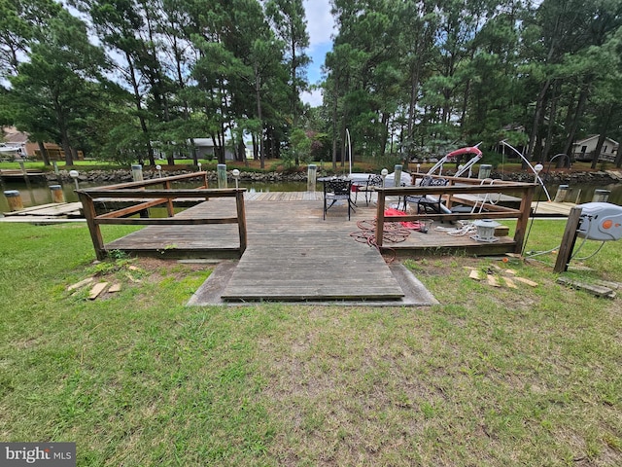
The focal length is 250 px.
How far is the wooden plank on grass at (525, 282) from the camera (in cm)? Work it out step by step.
Endpoints: (514, 277), (537, 285)
Real size ≈ 28.5 cm
Size in the image = √((537 - 514)² + (285 - 277)²) = 24 px
Distance from the camera = focal length · real size / size in the image = 250 · 28.5 / 24 = 296.9 cm
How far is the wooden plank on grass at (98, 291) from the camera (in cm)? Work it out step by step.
Endpoints: (106, 282), (90, 299)
Real size ≈ 26.0 cm
Size in the image = √((106 - 90)² + (299 - 282)²) = 23 px
Distance from the camera = focal length · real size / size in the image = 250 · 26.0 / 23 = 282.6 cm
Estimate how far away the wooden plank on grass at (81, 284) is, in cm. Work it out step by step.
Endpoints: (67, 290), (93, 278)
Real size ≈ 33.4 cm
Size in the image = √((93 - 67)² + (290 - 278)²) = 29 px
Distance from the camera = focal length · real size / size in the image = 250 · 33.4 / 29 = 287.9 cm
